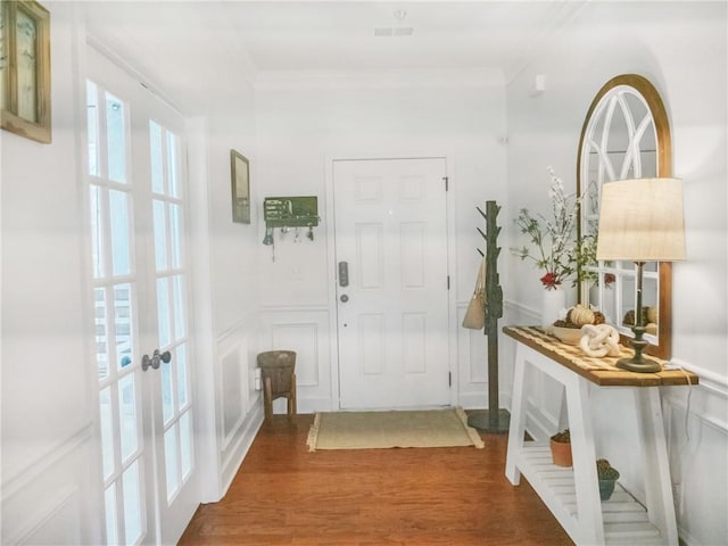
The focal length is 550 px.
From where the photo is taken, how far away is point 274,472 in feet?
8.96

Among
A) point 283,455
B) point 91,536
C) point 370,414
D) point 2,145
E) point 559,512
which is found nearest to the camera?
point 2,145

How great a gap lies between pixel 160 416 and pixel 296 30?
6.55ft

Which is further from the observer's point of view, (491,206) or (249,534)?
(491,206)

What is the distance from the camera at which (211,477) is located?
240 cm

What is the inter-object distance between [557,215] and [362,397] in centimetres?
179

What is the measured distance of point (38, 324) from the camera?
112 cm

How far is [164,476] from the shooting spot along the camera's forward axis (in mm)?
1957

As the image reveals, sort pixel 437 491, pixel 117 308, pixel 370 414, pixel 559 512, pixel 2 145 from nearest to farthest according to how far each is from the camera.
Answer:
pixel 2 145
pixel 117 308
pixel 559 512
pixel 437 491
pixel 370 414

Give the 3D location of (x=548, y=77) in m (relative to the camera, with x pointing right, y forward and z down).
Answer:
(0.97, 2.87, -1.02)

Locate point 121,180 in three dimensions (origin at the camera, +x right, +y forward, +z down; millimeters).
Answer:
(-741, 1671, -283)

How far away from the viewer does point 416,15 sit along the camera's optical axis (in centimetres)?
267

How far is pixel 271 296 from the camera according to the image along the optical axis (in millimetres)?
3652

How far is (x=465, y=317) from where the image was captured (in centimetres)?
335

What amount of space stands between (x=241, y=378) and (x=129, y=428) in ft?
4.15

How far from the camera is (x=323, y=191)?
3611 mm

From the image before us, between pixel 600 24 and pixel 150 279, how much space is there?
80.2 inches

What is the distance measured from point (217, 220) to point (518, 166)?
1881 millimetres

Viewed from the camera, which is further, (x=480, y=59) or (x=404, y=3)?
(x=480, y=59)

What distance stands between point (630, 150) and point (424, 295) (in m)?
1.82

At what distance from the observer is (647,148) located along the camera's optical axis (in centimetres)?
192

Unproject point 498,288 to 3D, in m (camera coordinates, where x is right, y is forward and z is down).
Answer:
(0.80, 3.26, 0.09)

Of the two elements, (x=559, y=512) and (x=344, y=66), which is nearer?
(x=559, y=512)
